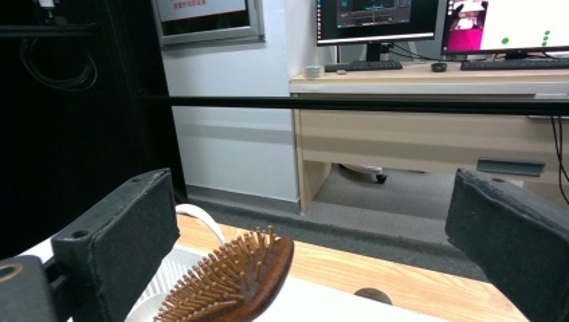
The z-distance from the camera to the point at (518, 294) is 6.9 centimeters.
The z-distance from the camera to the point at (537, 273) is 6.4 centimeters.
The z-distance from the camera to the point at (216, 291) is 19.1 centimeters.
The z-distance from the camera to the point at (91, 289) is 6.0 centimeters.
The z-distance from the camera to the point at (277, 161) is 154.8 centimeters.
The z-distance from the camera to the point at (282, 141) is 149.3 centimeters.
